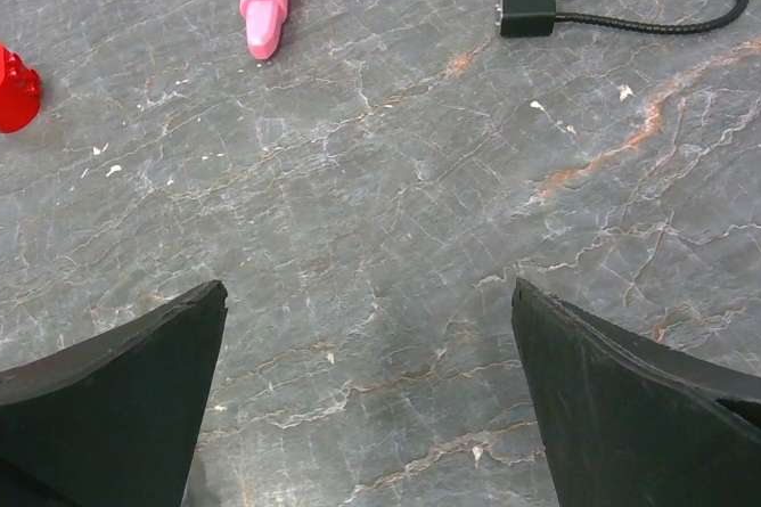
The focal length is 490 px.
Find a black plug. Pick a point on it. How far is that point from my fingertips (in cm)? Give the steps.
Where the fingertips would meet: pixel (367, 292), depth: about 14.9 cm
Black plug: pixel (525, 19), depth: about 28.6 cm
Ahead = object depth - fingertip depth = 28.6 - 14.9 = 13.7 cm
Right of the fingertips: about 9.1 cm
Down from the fingertips: about -14.3 cm
Total distance = sqrt(ahead^2 + right^2 + down^2) = sqrt(13.7^2 + 9.1^2 + (-14.3)^2) = 21.8 cm
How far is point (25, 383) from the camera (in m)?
0.075
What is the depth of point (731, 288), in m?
0.216
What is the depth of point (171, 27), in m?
0.372
